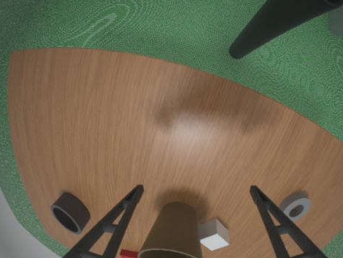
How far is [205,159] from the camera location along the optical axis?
0.668 ft

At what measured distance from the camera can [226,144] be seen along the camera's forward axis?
0.630ft

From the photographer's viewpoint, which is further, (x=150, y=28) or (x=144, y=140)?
(x=150, y=28)

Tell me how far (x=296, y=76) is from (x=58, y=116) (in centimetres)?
104.8

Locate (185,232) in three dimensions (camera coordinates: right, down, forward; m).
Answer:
(0.013, 0.130, 0.168)

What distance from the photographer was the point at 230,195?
21.3 cm

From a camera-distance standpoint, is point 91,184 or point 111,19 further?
point 111,19

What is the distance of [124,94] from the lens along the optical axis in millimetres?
199

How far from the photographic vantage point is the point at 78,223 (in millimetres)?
249

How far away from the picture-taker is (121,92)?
0.199 m

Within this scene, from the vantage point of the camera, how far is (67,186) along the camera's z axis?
11.07 inches

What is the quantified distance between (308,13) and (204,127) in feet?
0.890

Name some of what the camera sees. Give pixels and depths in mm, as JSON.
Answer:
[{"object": "cup", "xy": [176, 238], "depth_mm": 154}, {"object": "block", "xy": [213, 235], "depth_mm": 200}]

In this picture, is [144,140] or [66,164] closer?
[144,140]

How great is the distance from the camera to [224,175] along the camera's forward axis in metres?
0.205

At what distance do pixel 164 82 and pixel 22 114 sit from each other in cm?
36.0

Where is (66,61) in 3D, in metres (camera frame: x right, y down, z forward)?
(-0.174, -0.112, 0.202)

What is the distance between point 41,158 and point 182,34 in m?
0.816
